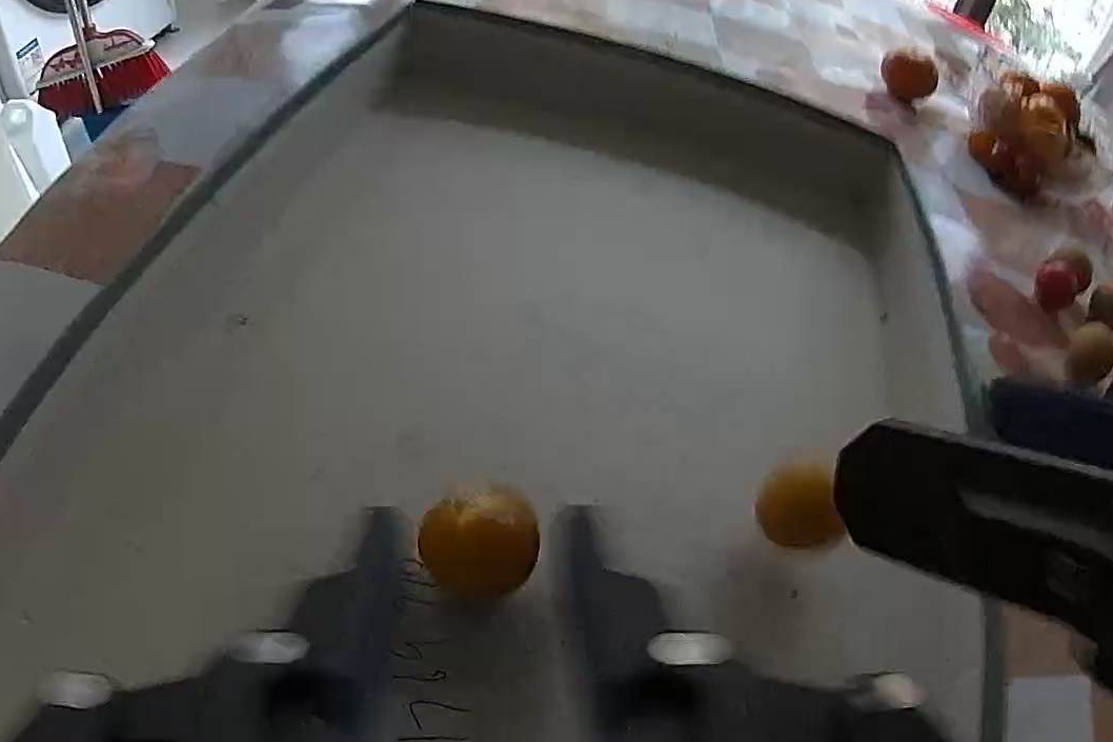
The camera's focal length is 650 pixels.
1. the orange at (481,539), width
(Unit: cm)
2 centimetres
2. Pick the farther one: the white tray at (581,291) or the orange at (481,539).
The white tray
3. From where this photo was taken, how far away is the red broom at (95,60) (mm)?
936 millimetres
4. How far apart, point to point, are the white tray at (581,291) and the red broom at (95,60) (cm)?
117 centimetres
